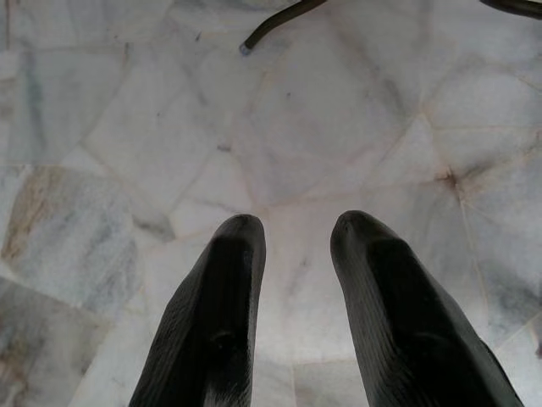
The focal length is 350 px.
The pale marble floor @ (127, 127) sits 33.6 inches from the camera.
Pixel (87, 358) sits 33.0 inches from the camera.
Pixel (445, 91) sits 26.7 inches from the camera.
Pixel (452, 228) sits 25.5 inches from the camera.
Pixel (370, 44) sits 29.3 inches from the camera.
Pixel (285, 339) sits 27.9 inches from the camera.
